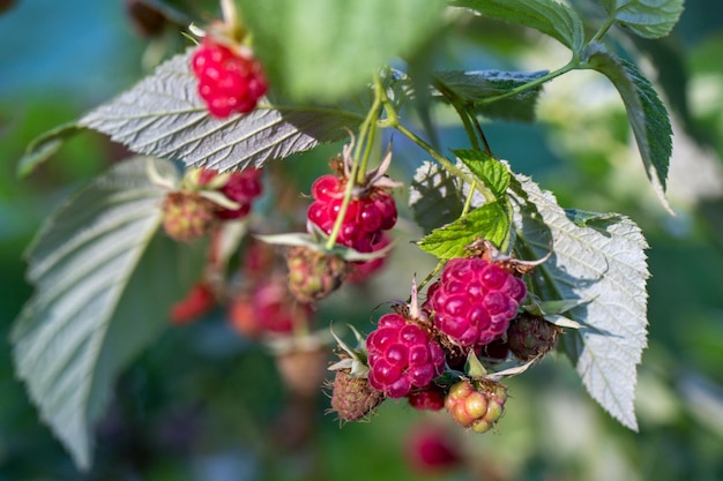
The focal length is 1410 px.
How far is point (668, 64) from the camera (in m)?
0.343
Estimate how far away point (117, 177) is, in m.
0.348
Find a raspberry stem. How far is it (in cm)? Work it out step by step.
Position in the image: (358, 162)
Endpoints: (330, 249), (377, 76)
Size in the image = √((377 - 330)² + (249 - 76)²) = 179 px
True size ≈ 3.2 cm
Distance = focal length × true size / size in the image = 1410 × 3.2 / 179 = 25.2 cm
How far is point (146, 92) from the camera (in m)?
0.278
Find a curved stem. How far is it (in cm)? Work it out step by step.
Position in the image: (530, 83)
Endpoints: (479, 104), (578, 64)
Size in the image = √((578 - 479)² + (104 - 64)²) = 107 px
True size ≈ 1.9 cm
Distance = focal length × true size / size in the image = 1410 × 1.9 / 107 = 25.0 cm
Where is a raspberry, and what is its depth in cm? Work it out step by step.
Position in the image: (474, 301)
Endpoints: (425, 309), (526, 288)
Size in the image = √((526 - 425)² + (309 - 288)²) = 103 px
True size ≈ 1.8 cm
Distance = focal length × true size / size in the image = 1410 × 1.8 / 103 = 24.6 cm
